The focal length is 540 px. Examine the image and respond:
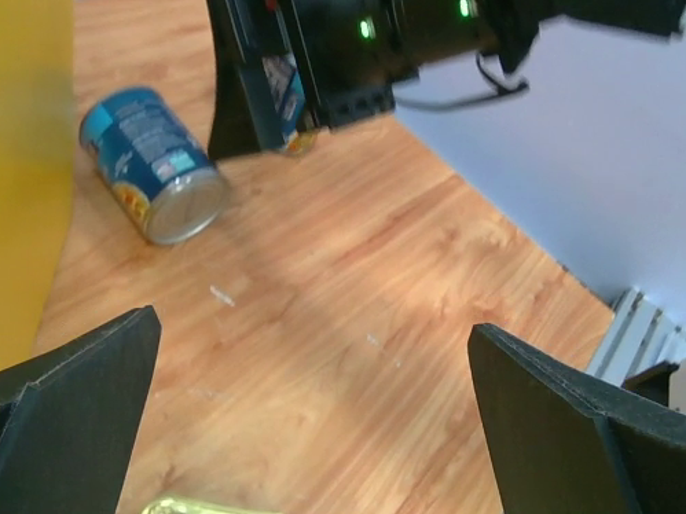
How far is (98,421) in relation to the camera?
0.11 meters

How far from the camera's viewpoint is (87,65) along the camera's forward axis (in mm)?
563

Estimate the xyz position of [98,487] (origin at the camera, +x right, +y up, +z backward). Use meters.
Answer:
(-0.052, -0.049, -0.109)

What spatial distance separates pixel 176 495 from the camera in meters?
0.36

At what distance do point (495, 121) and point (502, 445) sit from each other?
0.66 metres

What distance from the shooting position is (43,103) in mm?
274

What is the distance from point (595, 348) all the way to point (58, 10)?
59.7 centimetres

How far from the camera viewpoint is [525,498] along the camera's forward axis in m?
0.11

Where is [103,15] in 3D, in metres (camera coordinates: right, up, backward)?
(-0.283, 0.286, -0.620)

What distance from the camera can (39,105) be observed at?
0.27 m

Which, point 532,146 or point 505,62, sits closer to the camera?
point 505,62

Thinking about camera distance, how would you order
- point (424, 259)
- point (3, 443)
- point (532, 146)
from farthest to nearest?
point (532, 146), point (424, 259), point (3, 443)

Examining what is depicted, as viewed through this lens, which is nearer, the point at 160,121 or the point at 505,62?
the point at 505,62

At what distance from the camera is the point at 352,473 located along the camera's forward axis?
41.7 cm

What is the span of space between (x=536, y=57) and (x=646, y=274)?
0.30 metres

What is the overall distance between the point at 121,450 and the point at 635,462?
0.10m

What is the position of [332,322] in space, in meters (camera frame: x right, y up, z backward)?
(-0.011, -0.060, -0.493)

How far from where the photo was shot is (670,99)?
0.59 metres

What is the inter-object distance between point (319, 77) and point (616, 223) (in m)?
0.51

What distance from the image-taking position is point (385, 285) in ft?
1.79

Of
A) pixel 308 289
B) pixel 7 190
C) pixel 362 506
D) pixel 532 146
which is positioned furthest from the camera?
pixel 532 146

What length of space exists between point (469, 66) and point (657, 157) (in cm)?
24.8
